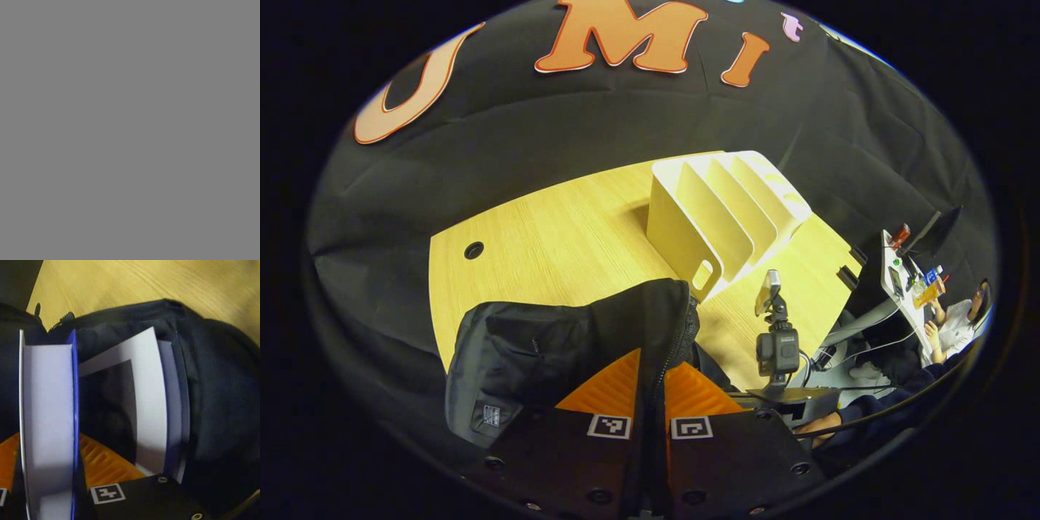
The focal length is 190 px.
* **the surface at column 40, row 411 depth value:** 4.0in
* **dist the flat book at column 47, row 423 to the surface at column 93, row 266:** 11.4in
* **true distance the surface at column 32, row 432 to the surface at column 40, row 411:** 0.6in
